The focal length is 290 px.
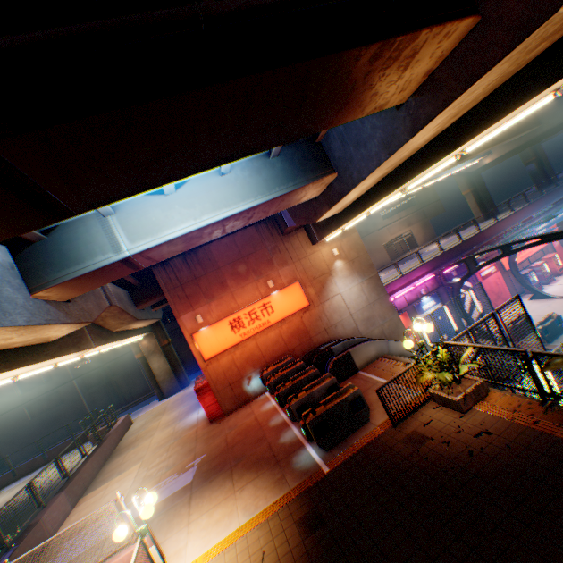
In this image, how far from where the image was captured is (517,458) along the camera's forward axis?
557cm

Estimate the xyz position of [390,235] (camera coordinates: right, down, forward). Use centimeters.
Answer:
(1861, -792, 4890)

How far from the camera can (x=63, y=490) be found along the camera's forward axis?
1318 cm

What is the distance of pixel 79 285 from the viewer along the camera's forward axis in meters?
8.43

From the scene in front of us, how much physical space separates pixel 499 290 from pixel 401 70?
2794 centimetres

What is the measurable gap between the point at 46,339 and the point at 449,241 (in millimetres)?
40913

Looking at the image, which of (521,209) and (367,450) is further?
(521,209)

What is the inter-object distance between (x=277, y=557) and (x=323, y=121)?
29.7 ft

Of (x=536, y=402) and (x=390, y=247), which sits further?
(x=390, y=247)

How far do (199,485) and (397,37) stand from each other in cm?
1304

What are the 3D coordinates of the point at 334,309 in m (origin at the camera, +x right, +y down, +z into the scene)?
(3.28, 1.72, 17.58)

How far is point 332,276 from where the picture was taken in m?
17.8

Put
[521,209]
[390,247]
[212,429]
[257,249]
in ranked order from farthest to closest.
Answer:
1. [390,247]
2. [521,209]
3. [257,249]
4. [212,429]

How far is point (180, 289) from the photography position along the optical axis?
610 inches

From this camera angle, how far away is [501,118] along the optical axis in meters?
6.27

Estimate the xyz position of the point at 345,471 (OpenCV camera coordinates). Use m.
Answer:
(1.66, 4.91, 7.40)

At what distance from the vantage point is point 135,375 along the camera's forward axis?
119 feet

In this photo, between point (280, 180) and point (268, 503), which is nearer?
point (268, 503)

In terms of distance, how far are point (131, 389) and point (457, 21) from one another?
139 feet

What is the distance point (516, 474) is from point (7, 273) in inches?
455

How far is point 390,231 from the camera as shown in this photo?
4902 centimetres

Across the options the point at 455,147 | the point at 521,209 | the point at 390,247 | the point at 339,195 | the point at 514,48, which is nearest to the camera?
the point at 514,48

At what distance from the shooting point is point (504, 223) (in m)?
27.6
